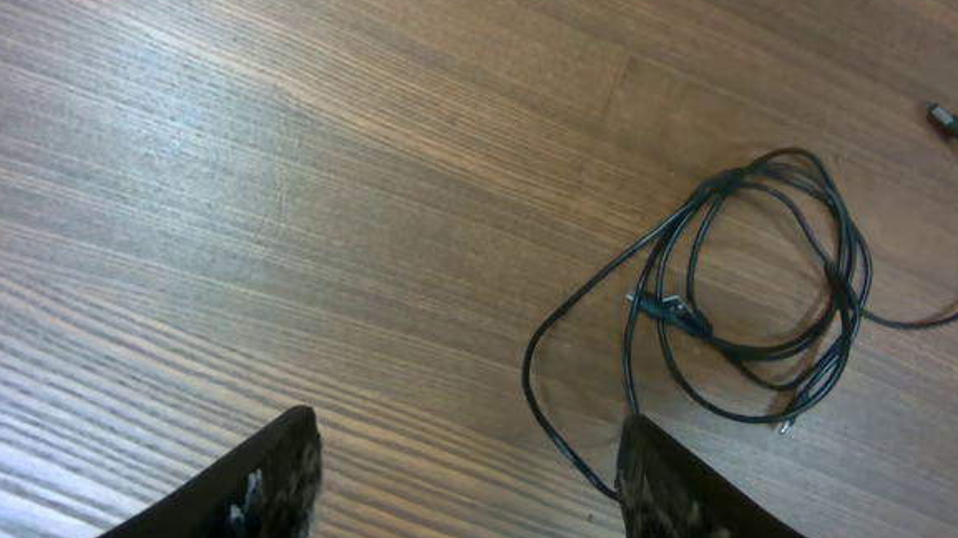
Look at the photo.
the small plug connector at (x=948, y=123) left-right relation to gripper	Right
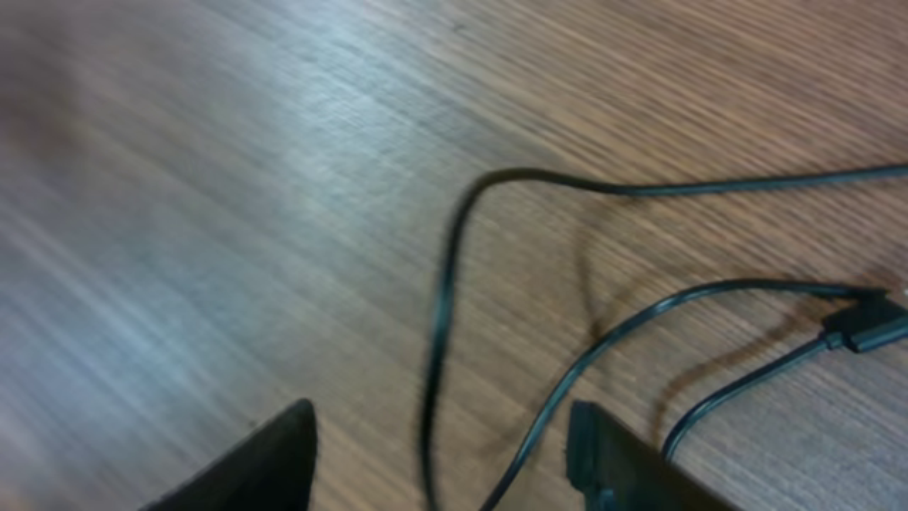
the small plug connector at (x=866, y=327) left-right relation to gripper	Right
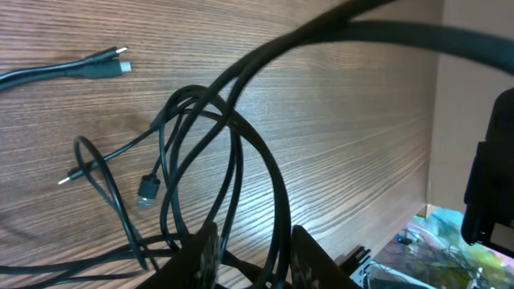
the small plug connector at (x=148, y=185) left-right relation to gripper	Left
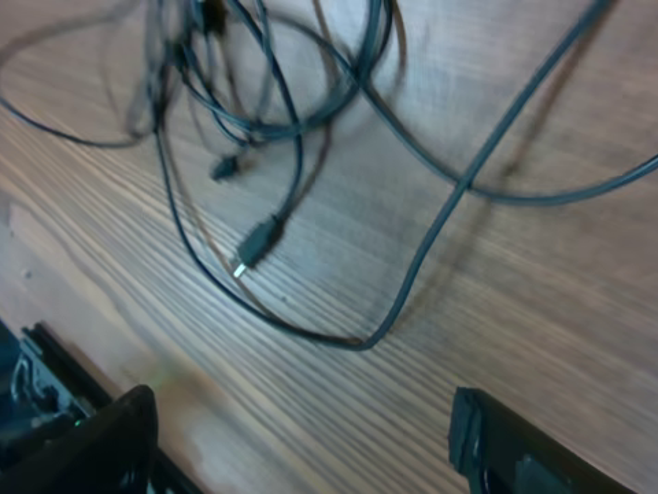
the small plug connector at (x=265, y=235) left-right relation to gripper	Left
